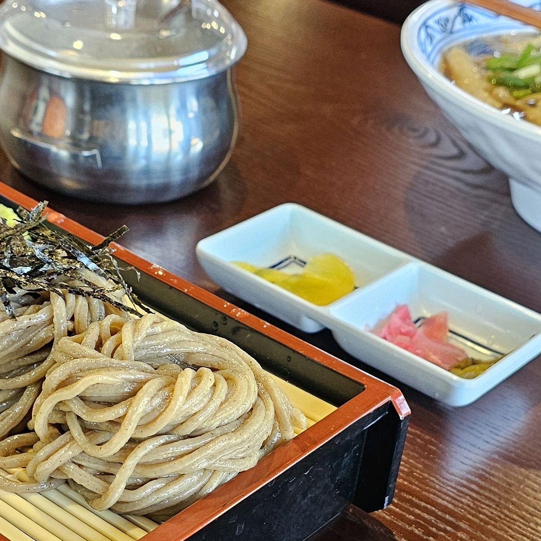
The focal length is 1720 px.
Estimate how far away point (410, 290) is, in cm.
70.2
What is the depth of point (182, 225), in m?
0.746
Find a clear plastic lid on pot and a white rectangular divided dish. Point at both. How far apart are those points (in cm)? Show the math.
Clear plastic lid on pot: pixel (115, 28), depth ≈ 71.4 cm
White rectangular divided dish: pixel (376, 299), depth ≈ 68.5 cm
Offset across the image ≈ 15.7 cm
Depth offset = 71.4 - 68.5 = 2.9 cm
Distance = √(offset across the image² + depth offset²) = √(15.7² + 2.9²) = 16.0 cm
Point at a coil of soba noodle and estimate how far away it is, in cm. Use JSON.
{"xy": [145, 417], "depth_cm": 53.1}
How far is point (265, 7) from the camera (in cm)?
99.0
